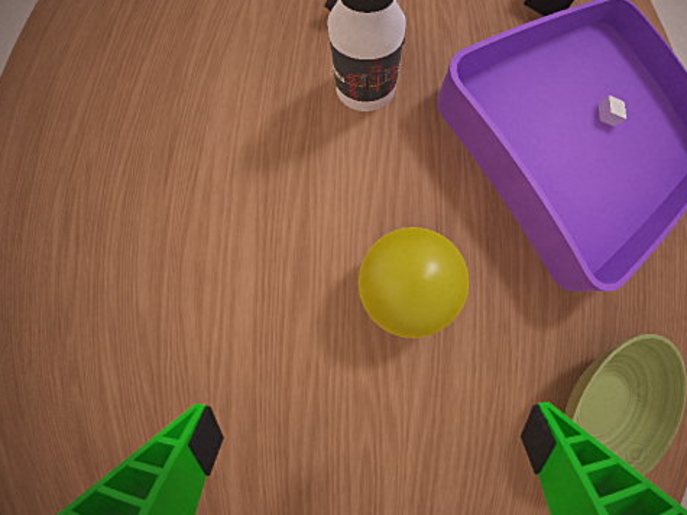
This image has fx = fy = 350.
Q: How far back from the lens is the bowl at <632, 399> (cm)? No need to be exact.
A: 21 cm.
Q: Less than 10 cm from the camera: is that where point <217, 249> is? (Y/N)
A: N.
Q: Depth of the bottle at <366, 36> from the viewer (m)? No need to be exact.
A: 0.17 m.
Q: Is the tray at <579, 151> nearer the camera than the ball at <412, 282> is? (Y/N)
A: N.
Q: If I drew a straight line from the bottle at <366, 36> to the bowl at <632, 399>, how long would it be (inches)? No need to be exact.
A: 14 in.
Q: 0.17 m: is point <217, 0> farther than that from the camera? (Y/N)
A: Y.
